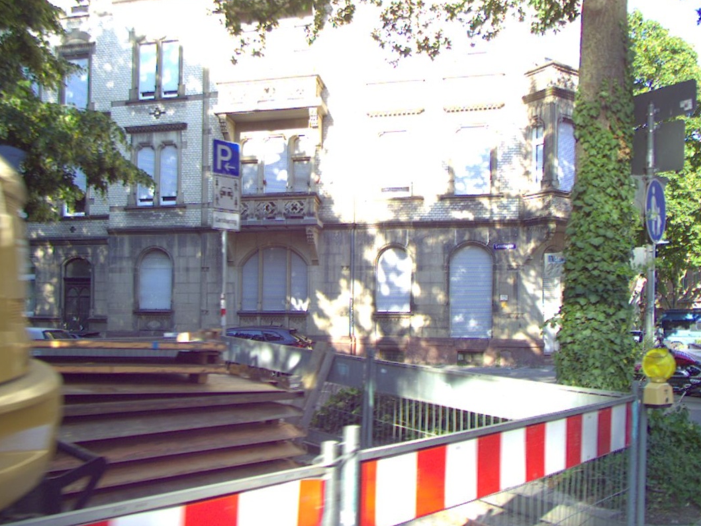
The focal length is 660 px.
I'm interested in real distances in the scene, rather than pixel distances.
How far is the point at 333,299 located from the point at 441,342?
3.73m

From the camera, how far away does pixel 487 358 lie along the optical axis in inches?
827

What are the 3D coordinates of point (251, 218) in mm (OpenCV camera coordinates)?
(-3219, -1378, 21209)

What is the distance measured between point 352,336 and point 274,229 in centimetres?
438

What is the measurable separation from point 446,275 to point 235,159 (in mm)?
13946

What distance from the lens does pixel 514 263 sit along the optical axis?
21.1 m

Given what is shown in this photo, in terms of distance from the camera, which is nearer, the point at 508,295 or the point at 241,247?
the point at 508,295

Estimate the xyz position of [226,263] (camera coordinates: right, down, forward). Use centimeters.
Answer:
(-432, 2, 2245)

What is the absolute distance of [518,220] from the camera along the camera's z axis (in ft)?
69.3

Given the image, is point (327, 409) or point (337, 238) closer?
point (327, 409)

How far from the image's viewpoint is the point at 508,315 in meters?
21.0

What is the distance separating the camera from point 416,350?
21.3 metres

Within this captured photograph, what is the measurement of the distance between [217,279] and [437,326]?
24.9ft

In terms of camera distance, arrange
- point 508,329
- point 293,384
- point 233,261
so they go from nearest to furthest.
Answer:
1. point 293,384
2. point 508,329
3. point 233,261

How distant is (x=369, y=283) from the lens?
21.8 meters

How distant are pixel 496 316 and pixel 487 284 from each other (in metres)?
1.03

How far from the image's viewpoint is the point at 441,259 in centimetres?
2144

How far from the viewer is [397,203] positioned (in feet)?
71.5

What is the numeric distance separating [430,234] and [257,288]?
6058mm

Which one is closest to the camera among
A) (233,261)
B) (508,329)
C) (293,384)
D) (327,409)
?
(293,384)

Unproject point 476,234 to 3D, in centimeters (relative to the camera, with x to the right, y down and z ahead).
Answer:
(392, -85, 2134)

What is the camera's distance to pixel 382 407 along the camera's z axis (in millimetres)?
7199

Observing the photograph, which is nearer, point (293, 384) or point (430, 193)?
point (293, 384)
